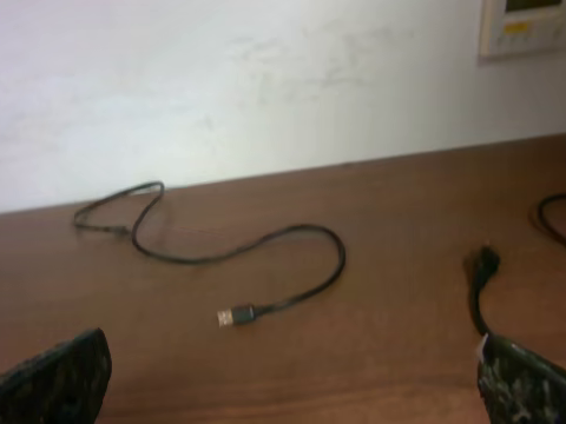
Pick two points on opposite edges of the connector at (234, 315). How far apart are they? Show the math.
True size ≈ 3.3 cm
Edges: (219, 319), (253, 312)
Size in the image = sqrt((253 - 219)^2 + (319 - 312)^2) = 35 px
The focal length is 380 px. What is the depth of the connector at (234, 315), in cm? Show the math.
Distance from the camera = focal length * true size / size in the image = 380 * 3.3 / 35 = 35.8 cm
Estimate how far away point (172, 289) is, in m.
0.40
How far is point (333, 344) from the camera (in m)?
0.31
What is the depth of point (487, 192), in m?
0.49
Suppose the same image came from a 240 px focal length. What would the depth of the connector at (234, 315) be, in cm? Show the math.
Distance from the camera = focal length * true size / size in the image = 240 * 3.3 / 35 = 22.6 cm
